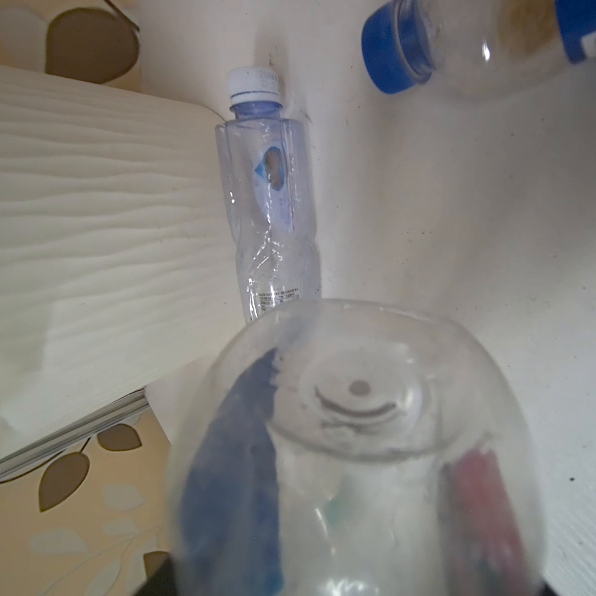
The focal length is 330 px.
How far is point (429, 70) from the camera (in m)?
0.136
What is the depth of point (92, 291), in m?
0.187
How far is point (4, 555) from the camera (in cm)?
53.6
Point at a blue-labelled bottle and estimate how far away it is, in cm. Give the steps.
Position in the image: (263, 150)
Opposite edges: (224, 197), (310, 185)
Span in pixels = sqrt((310 - 224)^2 + (197 - 185)^2) = 87 px
True span: about 5.7 cm
Distance from the camera = focal length * true span / span in pixels = 330 * 5.7 / 87 = 21.6 cm
